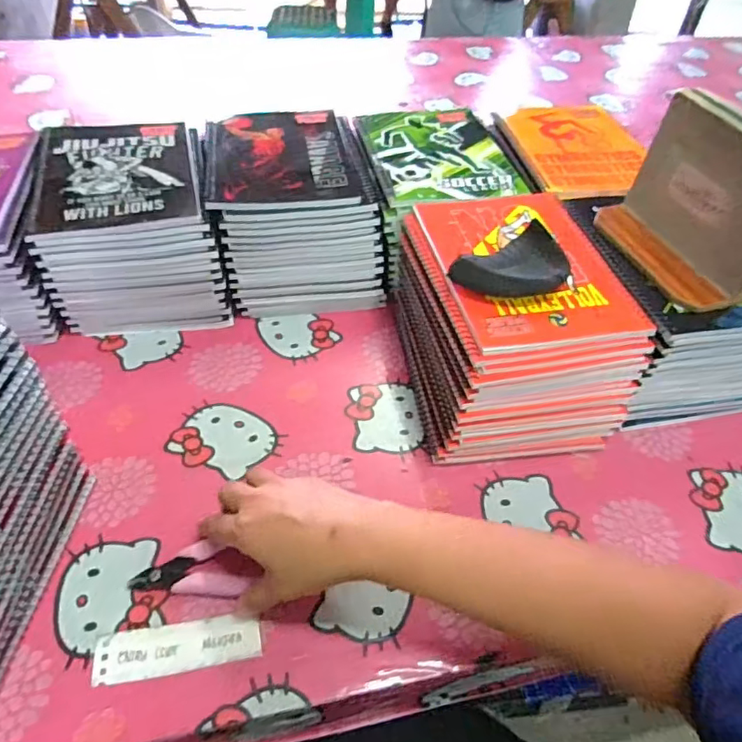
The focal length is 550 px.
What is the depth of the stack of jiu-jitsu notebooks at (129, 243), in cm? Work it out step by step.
Edges: (129, 124), (129, 332)
Physical span ≈ 21.8 cm
Span in pixels = 332 - 124 = 208 px
Depth = focal length × physical span / span in pixels = 550 × 21.8 / 208 = 57.6 cm
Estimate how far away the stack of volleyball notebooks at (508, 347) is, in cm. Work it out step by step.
Edges: (520, 194), (520, 457)
Physical span ≈ 24.1 cm
Span in pixels = 457 - 194 = 263 px
Depth = focal length × physical span / span in pixels = 550 × 24.1 / 263 = 50.4 cm
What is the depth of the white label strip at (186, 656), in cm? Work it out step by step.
Edges: (92, 664), (261, 636)
Physical span ≈ 11.6 cm
Span in pixels = √((261 - 92)² + (664 - 636)²) = 171 px
Depth = focal length × physical span / span in pixels = 550 × 11.6 / 171 = 37.3 cm
